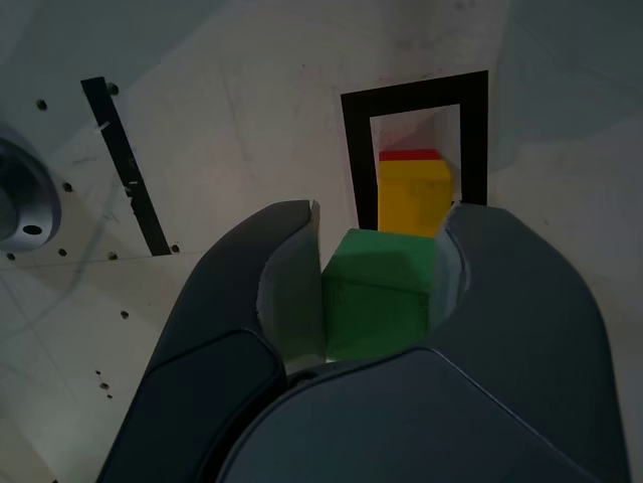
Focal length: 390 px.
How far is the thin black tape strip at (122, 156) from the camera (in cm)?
30.8
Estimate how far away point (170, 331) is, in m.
0.076
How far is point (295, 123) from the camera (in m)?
0.285
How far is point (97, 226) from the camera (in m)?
0.349
